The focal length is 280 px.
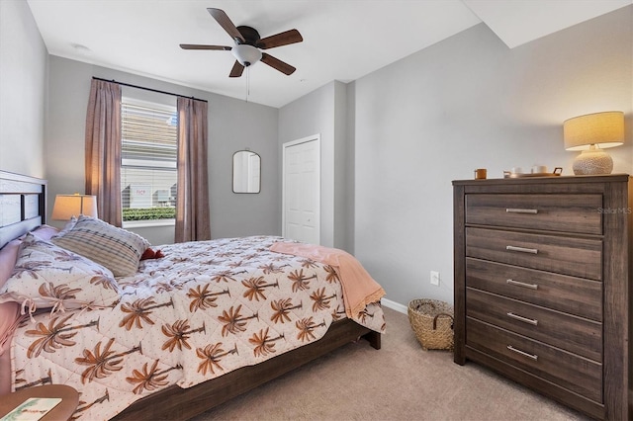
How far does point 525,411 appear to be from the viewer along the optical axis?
155cm

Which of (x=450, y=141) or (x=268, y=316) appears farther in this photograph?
(x=450, y=141)

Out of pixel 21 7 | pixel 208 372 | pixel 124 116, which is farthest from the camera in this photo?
pixel 124 116

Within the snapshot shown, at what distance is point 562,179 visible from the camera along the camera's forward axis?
4.89 feet

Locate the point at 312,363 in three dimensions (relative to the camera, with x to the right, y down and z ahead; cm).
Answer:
(-3, 112, 202)

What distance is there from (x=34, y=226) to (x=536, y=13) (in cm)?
382

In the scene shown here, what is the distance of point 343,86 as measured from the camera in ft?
11.9

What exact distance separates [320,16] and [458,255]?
2.20 meters

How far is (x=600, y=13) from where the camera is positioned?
176 centimetres

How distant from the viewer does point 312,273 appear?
1.90 metres

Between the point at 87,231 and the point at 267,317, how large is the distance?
4.07 ft

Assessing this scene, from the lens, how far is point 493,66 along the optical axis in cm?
230

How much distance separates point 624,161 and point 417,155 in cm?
144

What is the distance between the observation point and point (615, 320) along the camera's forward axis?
4.44 feet

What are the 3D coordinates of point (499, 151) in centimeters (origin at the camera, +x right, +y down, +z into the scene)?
(150, -48, 226)

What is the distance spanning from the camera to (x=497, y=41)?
7.41 feet

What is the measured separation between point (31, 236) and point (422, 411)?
2.37m

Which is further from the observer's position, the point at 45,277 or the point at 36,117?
the point at 36,117

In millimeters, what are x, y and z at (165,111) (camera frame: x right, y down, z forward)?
(-2008, -1324, 3684)

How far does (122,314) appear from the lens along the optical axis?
1231 mm

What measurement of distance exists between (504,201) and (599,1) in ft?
4.28

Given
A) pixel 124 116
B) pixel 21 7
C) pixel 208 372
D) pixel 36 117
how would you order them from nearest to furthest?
pixel 208 372 → pixel 21 7 → pixel 36 117 → pixel 124 116

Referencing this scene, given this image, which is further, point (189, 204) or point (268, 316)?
point (189, 204)
